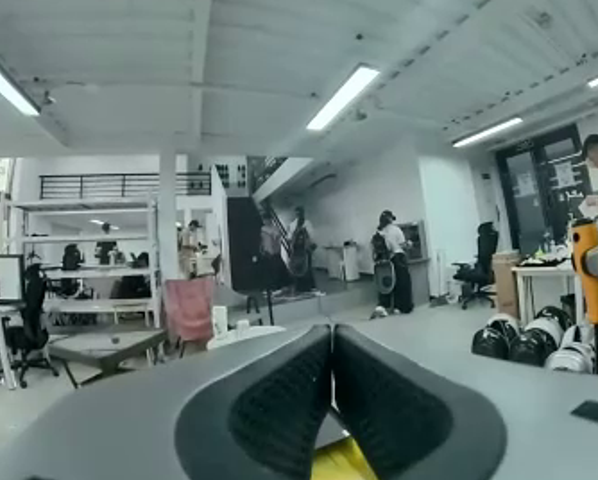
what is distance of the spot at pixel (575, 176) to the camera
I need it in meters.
3.39
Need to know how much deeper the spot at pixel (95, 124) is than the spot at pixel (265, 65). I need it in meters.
0.79
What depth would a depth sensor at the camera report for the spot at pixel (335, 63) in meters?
2.30
